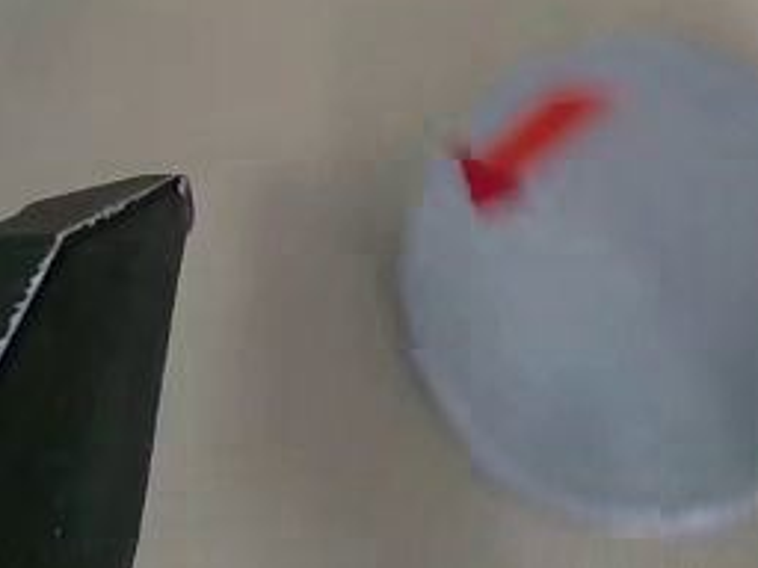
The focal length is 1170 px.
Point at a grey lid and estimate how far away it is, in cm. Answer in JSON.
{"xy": [649, 323], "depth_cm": 11.4}
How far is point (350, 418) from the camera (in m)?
0.110
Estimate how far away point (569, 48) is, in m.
0.126
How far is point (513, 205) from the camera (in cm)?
11.9
